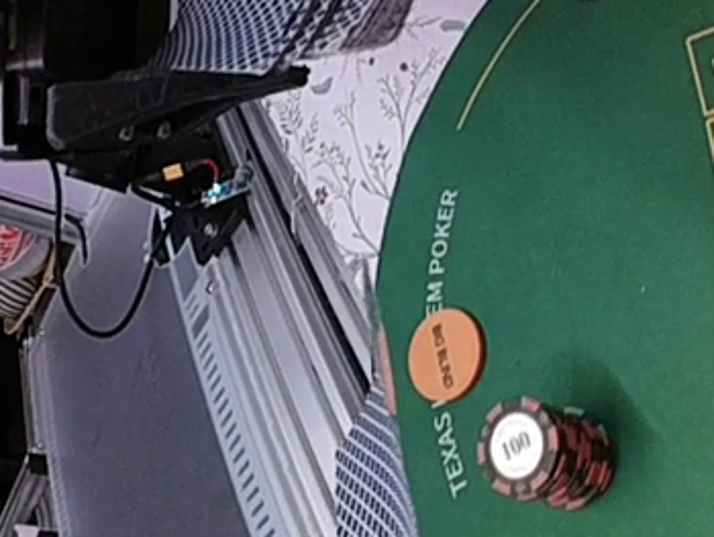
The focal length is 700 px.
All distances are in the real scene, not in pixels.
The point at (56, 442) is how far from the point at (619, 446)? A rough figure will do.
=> Straight line: 73 centimeters.
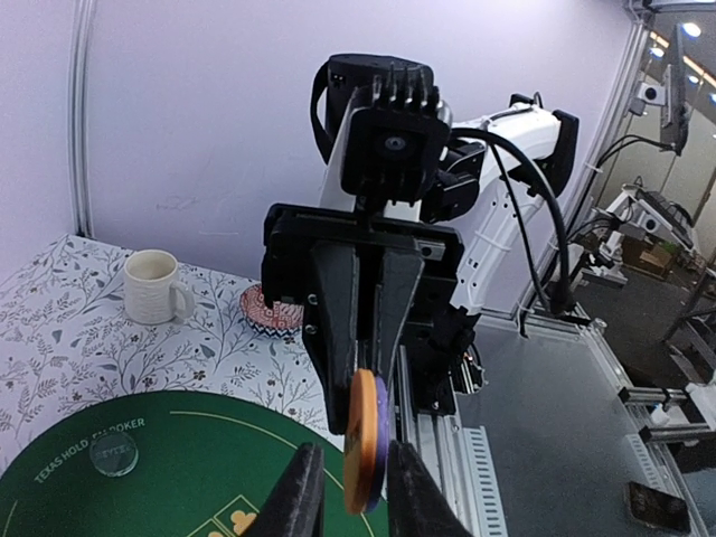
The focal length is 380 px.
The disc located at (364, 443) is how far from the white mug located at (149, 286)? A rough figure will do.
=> Straight line: 52 centimeters.
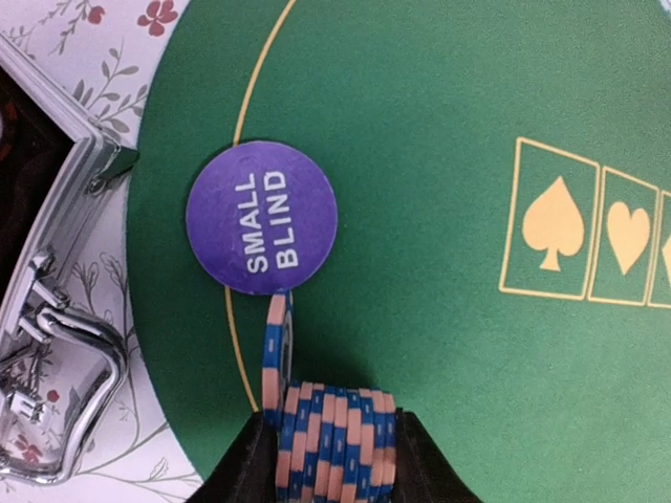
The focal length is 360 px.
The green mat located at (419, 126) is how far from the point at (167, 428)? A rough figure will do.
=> Straight line: 14 centimeters.
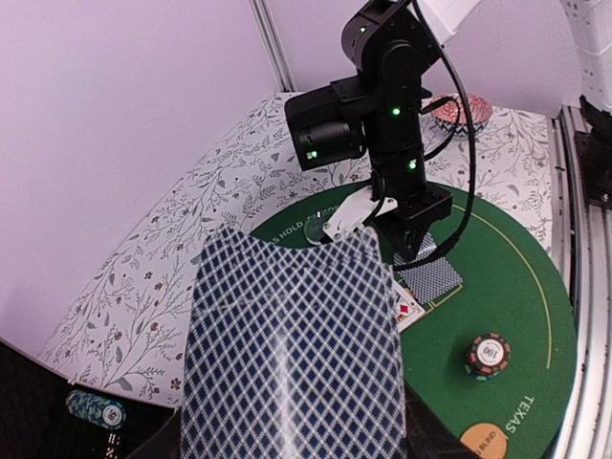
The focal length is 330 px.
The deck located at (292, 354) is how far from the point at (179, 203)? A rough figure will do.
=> Straight line: 60 centimeters.
